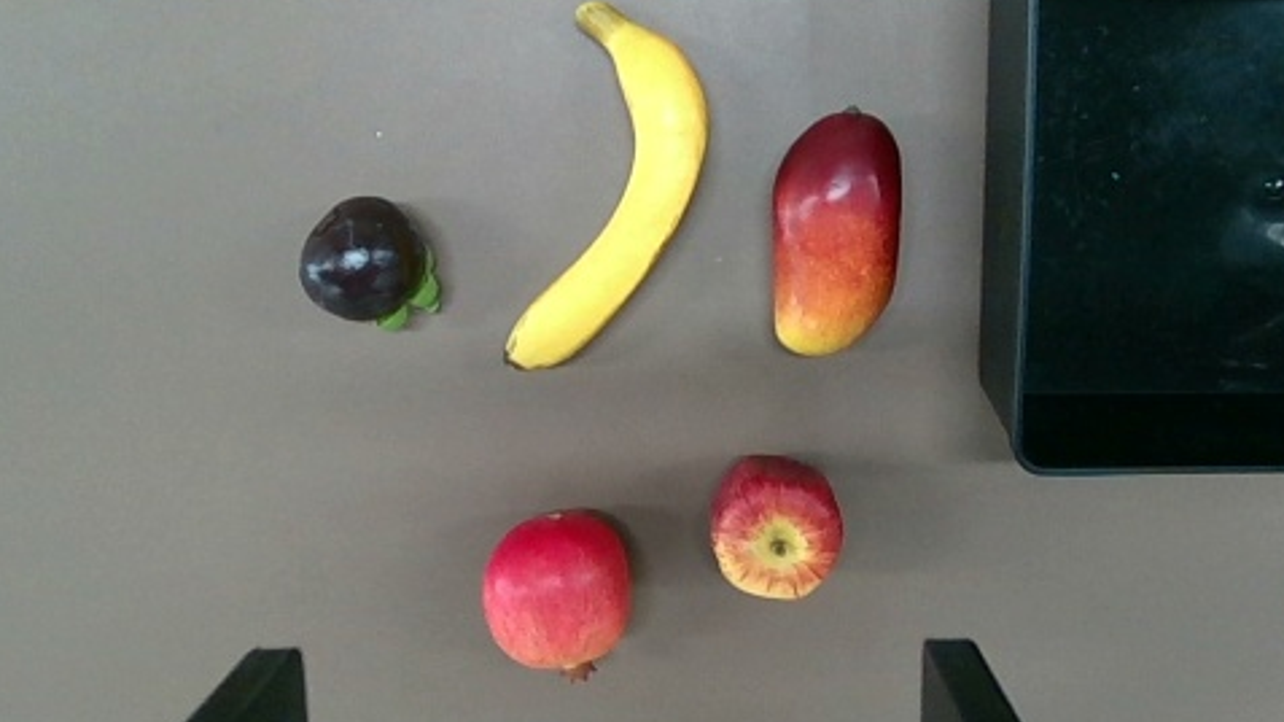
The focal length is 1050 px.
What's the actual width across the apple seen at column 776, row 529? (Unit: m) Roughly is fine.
0.06
